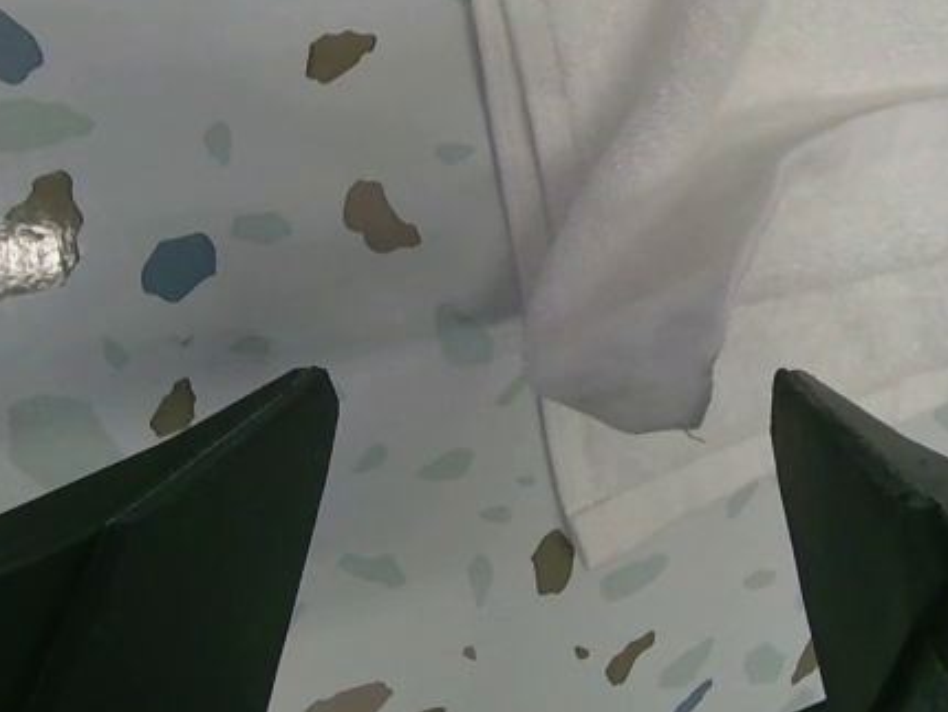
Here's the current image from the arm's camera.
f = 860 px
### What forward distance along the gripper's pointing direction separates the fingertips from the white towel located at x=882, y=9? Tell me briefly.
11.0cm more.

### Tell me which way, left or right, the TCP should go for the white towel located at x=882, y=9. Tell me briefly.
Right, as far as I can tell.

